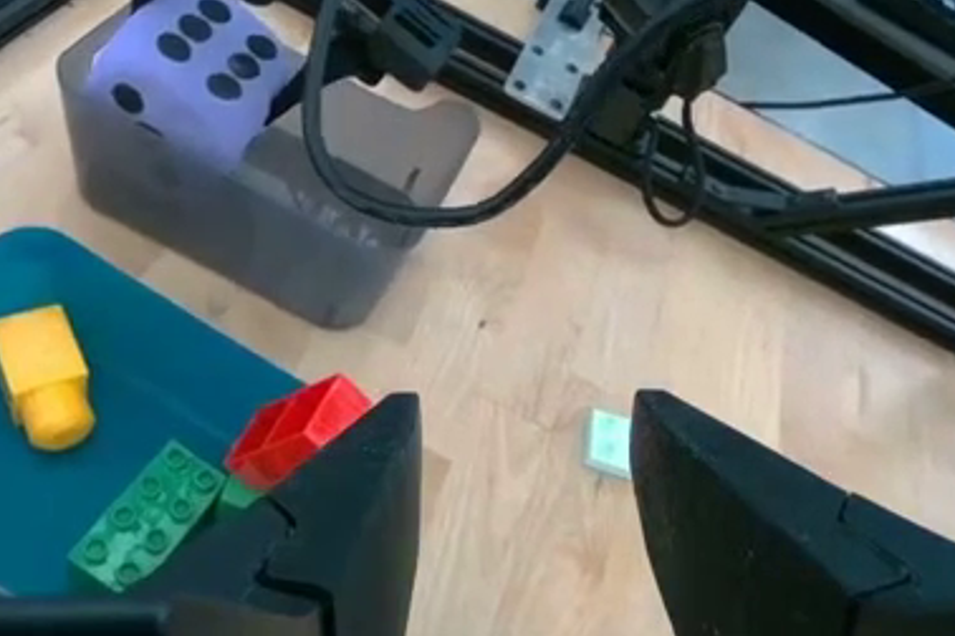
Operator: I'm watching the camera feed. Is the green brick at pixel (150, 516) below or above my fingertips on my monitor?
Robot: Below.
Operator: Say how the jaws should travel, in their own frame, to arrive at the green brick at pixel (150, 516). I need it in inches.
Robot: 5.2 inches to the left, 6.0 inches down, 7.2 inches forward.
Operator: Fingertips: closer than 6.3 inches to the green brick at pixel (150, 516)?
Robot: No.
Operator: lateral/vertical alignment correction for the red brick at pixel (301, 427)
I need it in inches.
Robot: 2.5 inches to the left, 4.0 inches down.
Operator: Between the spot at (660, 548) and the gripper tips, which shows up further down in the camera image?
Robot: The spot at (660, 548).
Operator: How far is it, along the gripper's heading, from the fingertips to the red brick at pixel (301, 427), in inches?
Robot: 6.7 inches.
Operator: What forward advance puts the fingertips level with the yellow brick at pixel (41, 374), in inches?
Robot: 8.3 inches.
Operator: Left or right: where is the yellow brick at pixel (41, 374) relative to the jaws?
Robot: Left.
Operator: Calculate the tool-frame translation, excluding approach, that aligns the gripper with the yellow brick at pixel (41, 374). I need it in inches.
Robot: 7.1 inches to the left, 4.0 inches down.
